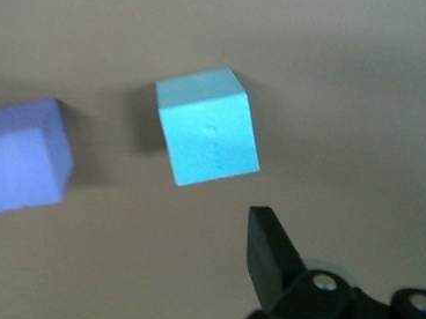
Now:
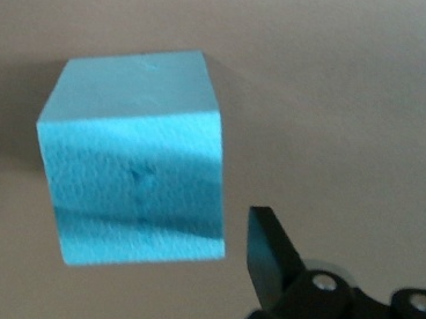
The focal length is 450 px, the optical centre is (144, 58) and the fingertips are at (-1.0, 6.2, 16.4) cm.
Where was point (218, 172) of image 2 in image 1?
[249, 124]
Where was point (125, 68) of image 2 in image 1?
[189, 81]
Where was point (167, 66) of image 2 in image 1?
[212, 77]
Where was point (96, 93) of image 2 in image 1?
[179, 94]
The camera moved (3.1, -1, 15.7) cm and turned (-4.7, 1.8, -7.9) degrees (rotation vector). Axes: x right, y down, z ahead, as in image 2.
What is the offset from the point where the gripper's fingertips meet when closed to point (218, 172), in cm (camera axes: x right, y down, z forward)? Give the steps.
Match in image 1: (249, 124)
Lens distortion: small
Corrected for the turn = (249, 124) rotated by (4.7, -1.8, 7.9) degrees = (226, 99)
Parallax in y = 99 − 172 = -73 px
Pixels from centre = 99 − 58 = 41 px
Depth = (focal length × move down − pixels from centre × move ahead) ÷ parallax = (450 × (-1) − 41 × 15.7) ÷ (-73) = (-450 − 643.7) ÷ (-73) = -1093.7 ÷ (-73) = 15.0 cm
Right of the camera = (x − centre x) × depth ÷ focal length = (218 − 144) × 15.0 ÷ 450 = 2.5 cm
Down from the camera = (y − centre y) × depth ÷ focal length = (172 − 58) × 15.0 ÷ 450 = 3.8 cm
Offset = (right, down, depth) − fingertips = (2.5, 3.8, 15.0) − (-1.0, 6.2, 16.4) = (3.5, -2.4, -1.4) cm
Between the fingers? no
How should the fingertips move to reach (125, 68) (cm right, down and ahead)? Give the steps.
Match in image 1: (189, 81)
Lens distortion: small
Corrected for the turn = (189, 81) rotated by (4.7, -1.8, 7.9) degrees = (174, 49)
Parallax in x = 174 − 125 = 49 px
Pixels from centre = 174 − 144 = 30 px
Depth = (focal length × move right − pixels from centre × move ahead) ÷ parallax = (450 × 3.1 − 30 × 15.7) ÷ 49 = (1395 − 471) ÷ 49 = 924 ÷ 49 = 18.9 cm
Right of the camera = (x − centre x) × depth ÷ focal length = (125 − 144) × 18.9 ÷ 450 = -0.8 cm
Down from the camera = (y − centre y) × depth ÷ focal length = (68 − 58) × 18.9 ÷ 450 = 0.4 cm
Offset = (right, down, depth) − fingertips = (-0.8, 0.4, 18.9) − (-1.0, 6.2, 16.4) = (0.2, -5.8, 2.5) cm
Between the fingers? no
